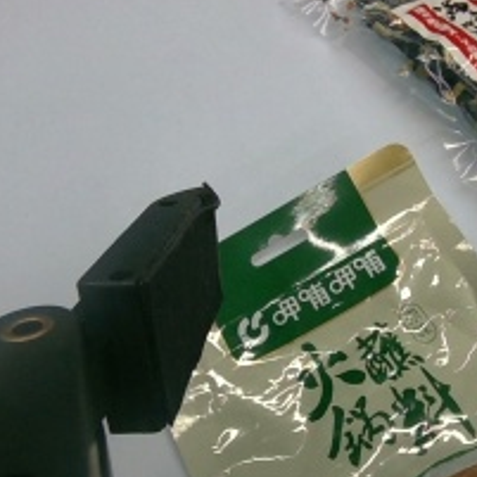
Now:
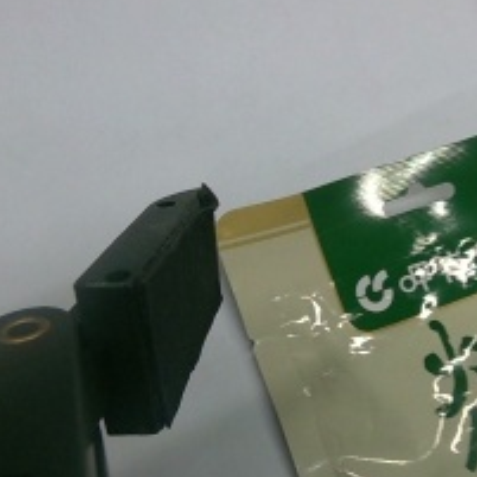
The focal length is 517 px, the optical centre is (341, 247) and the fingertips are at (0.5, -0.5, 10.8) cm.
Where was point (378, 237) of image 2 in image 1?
[252, 284]
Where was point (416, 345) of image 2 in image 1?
[291, 365]
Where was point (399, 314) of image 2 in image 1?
[276, 343]
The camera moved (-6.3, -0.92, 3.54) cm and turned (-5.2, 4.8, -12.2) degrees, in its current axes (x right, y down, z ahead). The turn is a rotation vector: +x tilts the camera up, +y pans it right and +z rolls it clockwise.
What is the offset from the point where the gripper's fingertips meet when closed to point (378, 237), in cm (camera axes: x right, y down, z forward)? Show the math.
Same point in image 1: (252, 284)
Lens distortion: small
Without the rotation = (252, 284) rotated by (5.2, -4.8, 12.2) degrees = (206, 213)
Parallax in x = 206 − 378 = -172 px
Pixels from centre = 206 − 341 = -135 px
Depth = (focal length × move right − pixels from centre × move ahead) / parallax = (517 × (-6.3) − (-135) × 3.54) / (-172) = (-3257.1 − (-477.9)) / (-172) = -2779.2 / (-172) = 16.2 cm
Right of the camera = (x − centre x) × depth / focal length = (378 − 341) × 16.2 / 517 = 1.2 cm
Down from the camera = (y − centre y) × depth / focal length = (237 − 247) × 16.2 / 517 = -0.3 cm
Offset = (right, down, depth) − fingertips = (1.2, -0.3, 16.2) − (0.5, -0.5, 10.8) = (0.7, 0.2, 5.4) cm
Between the fingers? no
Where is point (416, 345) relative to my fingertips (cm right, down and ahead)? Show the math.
Same point in image 1: (291, 365)
Lens distortion: small
Without the rotation = (291, 365) rotated by (5.2, -4.8, 12.2) degrees = (229, 300)
Parallax in x = 229 − 416 = -187 px
Pixels from centre = 229 − 341 = -112 px
Depth = (focal length × move right − pixels from centre × move ahead) / parallax = (517 × (-6.3) − (-112) × 3.54) / (-187) = (-3257.1 − (-396.48)) / (-187) = -2860.62 / (-187) = 15.3 cm
Right of the camera = (x − centre x) × depth / focal length = (416 − 341) × 15.3 / 517 = 2.2 cm
Down from the camera = (y − centre y) × depth / focal length = (345 − 247) × 15.3 / 517 = 2.9 cm
Offset = (right, down, depth) − fingertips = (2.2, 2.9, 15.3) − (0.5, -0.5, 10.8) = (1.7, 3.4, 4.5) cm
Between the fingers? no
